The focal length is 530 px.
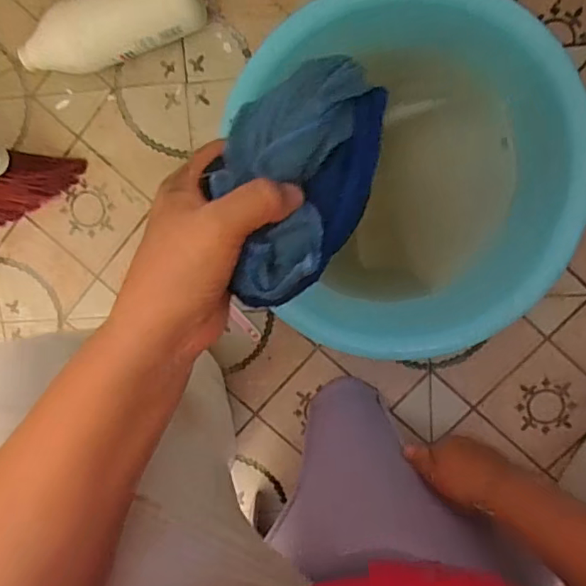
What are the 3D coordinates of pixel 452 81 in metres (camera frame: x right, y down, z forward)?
(0.161, -0.214, 0.533)

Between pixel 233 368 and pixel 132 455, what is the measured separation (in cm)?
45.8

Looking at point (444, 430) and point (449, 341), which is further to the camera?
point (444, 430)

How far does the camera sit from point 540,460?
709mm

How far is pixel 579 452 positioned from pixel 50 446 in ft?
2.17

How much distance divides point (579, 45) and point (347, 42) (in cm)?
29.4

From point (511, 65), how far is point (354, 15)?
159mm

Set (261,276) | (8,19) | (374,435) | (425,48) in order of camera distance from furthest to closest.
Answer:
(8,19), (374,435), (425,48), (261,276)

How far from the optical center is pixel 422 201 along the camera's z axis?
584 millimetres

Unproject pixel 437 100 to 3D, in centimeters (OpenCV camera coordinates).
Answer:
(14.9, -19.8, 54.4)

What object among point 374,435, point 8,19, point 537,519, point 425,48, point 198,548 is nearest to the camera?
point 198,548

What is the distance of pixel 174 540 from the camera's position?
1.138 feet

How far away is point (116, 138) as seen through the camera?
683mm

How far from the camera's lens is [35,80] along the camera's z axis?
67.7 centimetres

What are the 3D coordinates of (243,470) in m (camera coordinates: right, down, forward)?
(-0.072, 0.259, 0.772)

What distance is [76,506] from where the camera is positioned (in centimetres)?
25.5

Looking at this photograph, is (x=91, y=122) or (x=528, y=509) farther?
(x=91, y=122)

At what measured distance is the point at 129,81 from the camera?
2.181 feet

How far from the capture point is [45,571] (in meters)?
0.25

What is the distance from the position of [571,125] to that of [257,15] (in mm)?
377

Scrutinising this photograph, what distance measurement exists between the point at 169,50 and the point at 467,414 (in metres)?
0.60

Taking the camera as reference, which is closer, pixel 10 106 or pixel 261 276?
pixel 261 276

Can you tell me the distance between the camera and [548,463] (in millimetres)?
704
